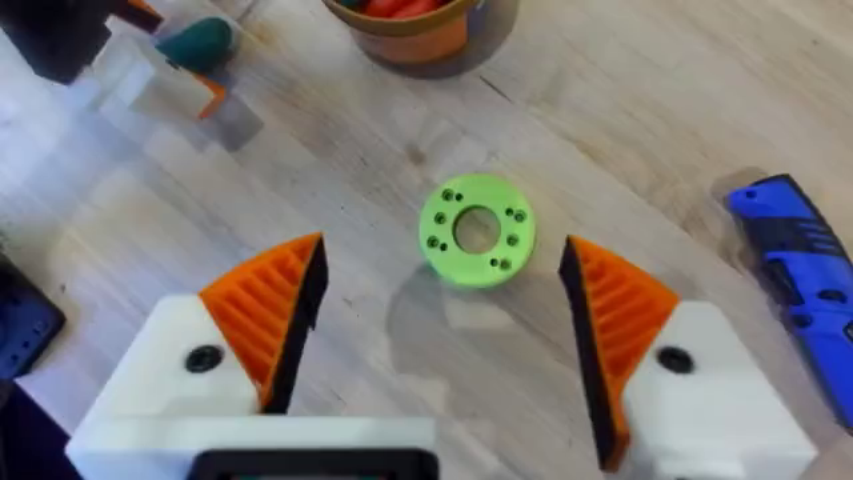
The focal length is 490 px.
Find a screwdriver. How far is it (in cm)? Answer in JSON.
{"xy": [799, 267], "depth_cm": 33.3}
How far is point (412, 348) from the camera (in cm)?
38.8
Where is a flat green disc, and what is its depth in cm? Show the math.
Position in the image: (477, 230)
Opposite edges: (437, 190), (517, 270)
Apparent size = sqrt((517 - 437)^2 + (270 - 190)^2) = 113 px
True size: about 8.7 cm
Distance from the camera = focal length * true size / apparent size = 490 * 8.7 / 113 = 37.7 cm
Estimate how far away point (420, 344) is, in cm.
38.8
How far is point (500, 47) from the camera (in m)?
0.41
